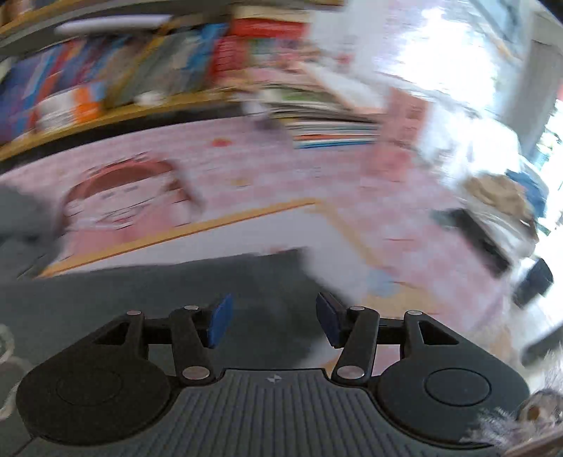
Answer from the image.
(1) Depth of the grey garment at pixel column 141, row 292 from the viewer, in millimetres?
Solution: The depth is 218 mm.
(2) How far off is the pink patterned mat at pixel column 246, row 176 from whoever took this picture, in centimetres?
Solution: Approximately 37.0 cm.
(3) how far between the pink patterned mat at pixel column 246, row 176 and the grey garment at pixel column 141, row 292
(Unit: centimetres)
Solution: About 22.1 cm, straight-line.
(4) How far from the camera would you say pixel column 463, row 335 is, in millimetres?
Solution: Approximately 216 mm.
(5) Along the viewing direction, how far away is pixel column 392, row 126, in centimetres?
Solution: That's 36.1 cm.
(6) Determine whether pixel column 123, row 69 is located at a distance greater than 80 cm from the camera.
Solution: No.
